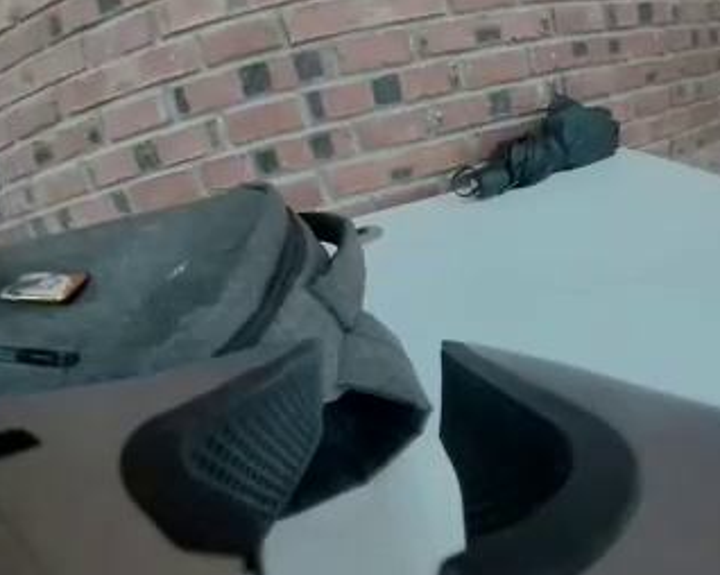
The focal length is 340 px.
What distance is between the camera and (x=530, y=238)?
35.5 cm

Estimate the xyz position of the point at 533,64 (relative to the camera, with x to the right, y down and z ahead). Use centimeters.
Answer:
(27.9, -33.7, 41.8)

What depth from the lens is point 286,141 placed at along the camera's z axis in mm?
451

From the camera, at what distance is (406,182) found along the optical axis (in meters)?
0.505

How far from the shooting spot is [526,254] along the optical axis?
33.9 centimetres

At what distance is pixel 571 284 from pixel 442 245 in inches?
6.05

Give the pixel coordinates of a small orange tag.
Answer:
(46, 286)

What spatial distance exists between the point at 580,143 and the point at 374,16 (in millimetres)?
360

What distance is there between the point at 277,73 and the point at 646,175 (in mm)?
544

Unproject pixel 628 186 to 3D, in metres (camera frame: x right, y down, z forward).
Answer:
(0.358, -0.112, 0.366)

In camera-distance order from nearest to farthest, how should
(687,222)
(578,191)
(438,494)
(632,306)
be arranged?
(438,494)
(632,306)
(687,222)
(578,191)

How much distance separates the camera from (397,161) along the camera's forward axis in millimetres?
486

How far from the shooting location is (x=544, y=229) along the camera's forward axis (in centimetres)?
36.0

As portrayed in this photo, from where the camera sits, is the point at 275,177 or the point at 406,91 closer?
the point at 406,91

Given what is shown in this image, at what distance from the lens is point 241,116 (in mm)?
423

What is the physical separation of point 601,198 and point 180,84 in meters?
0.592

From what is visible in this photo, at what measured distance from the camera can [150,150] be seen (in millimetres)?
433

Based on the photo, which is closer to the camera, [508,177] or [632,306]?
[632,306]
